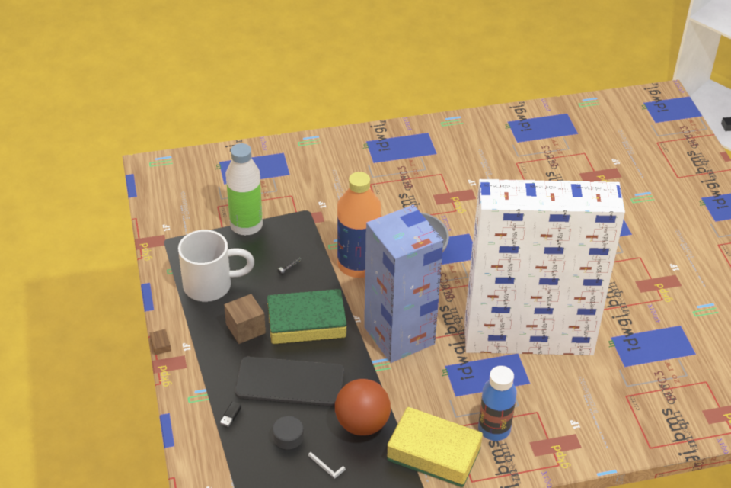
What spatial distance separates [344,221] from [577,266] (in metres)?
0.352

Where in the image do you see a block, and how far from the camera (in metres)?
(160,341), 1.785 metres

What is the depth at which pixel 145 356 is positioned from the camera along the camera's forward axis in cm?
271.4

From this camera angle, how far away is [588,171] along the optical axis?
81.60 inches

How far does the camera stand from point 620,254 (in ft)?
6.365

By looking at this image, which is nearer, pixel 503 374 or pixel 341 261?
pixel 503 374

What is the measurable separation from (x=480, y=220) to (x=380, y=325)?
0.804 ft

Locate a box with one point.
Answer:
[541,265]

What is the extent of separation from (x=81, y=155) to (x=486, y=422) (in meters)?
1.792

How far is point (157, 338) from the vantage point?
5.869 feet

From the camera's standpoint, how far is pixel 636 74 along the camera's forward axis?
3434 millimetres

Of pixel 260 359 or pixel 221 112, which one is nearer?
pixel 260 359

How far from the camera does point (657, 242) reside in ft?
6.430

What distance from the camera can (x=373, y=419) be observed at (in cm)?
164.8

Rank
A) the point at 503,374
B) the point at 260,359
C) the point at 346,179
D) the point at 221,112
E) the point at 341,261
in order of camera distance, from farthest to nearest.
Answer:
the point at 221,112, the point at 346,179, the point at 341,261, the point at 260,359, the point at 503,374

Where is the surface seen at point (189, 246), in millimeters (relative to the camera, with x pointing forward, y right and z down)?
(1861, -258, 4)

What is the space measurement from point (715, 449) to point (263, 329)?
0.642m

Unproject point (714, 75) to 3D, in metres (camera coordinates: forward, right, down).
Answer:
(3.434, 0.945, -0.455)

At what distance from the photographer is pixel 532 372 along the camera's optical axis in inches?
69.84
